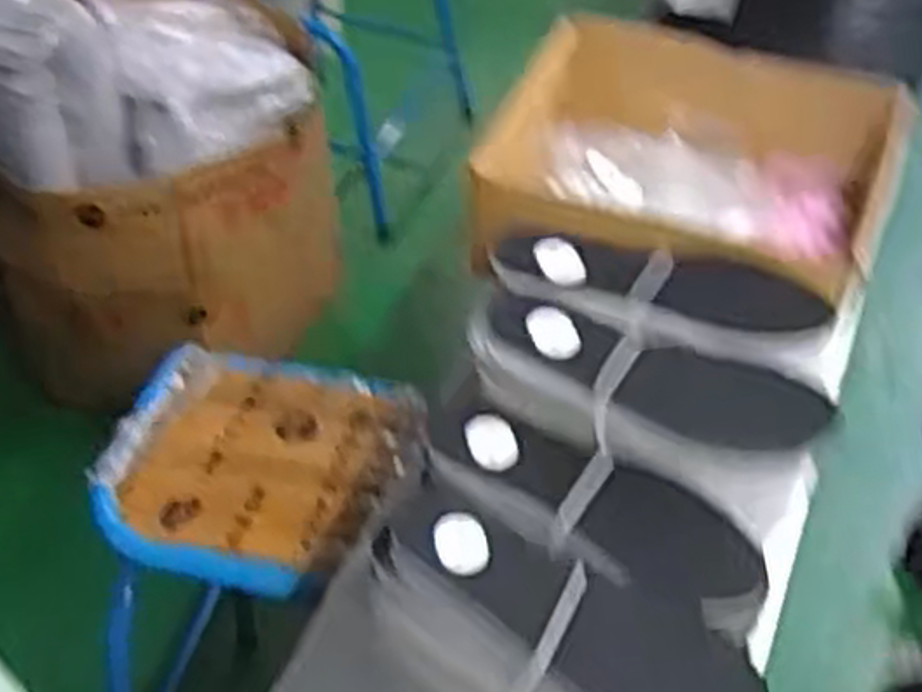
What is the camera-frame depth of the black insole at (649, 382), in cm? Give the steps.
Edges: (472, 329), (823, 433)
Actual size across the view: about 21.5 cm
Apparent size = sqrt((823 - 472)^2 + (433 - 329)^2) = 366 px
Focal length: about 1230 px
Distance = focal length * actual size / apparent size = 1230 * 21.5 / 366 = 72.3 cm
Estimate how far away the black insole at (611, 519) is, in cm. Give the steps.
Edges: (432, 428), (767, 582)
Actual size across the view: about 21.1 cm
Apparent size = sqrt((767 - 432)^2 + (582 - 428)^2) = 369 px
Distance = focal length * actual size / apparent size = 1230 * 21.1 / 369 = 70.3 cm
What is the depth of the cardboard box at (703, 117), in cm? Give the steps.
Edges: (471, 148), (897, 189)
Actual size across the view: about 30.7 cm
Apparent size = sqrt((897 - 471)^2 + (189 - 148)^2) = 428 px
Distance = focal length * actual size / apparent size = 1230 * 30.7 / 428 = 88.2 cm
